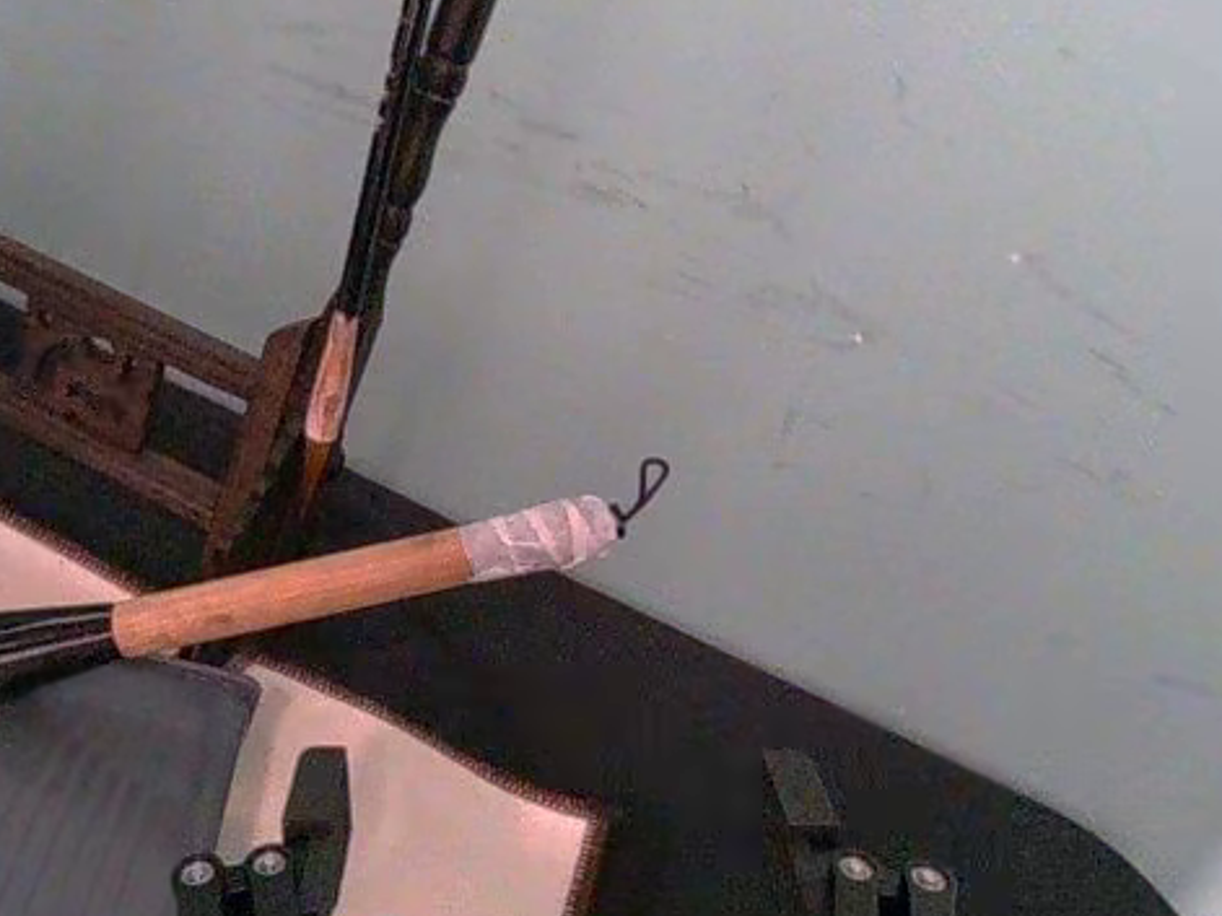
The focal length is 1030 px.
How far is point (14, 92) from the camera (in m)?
0.476
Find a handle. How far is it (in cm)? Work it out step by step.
Pixel: (561, 533)
Edge pixels: (116, 637), (616, 521)
Apparent size = √((616 − 116)² + (637 − 521)²) = 513 px
Real size ≈ 11.6 cm
Distance from the camera = focal length × real size / apparent size = 1030 × 11.6 / 513 = 23.3 cm
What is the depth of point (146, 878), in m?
0.222
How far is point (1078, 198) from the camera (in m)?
0.368
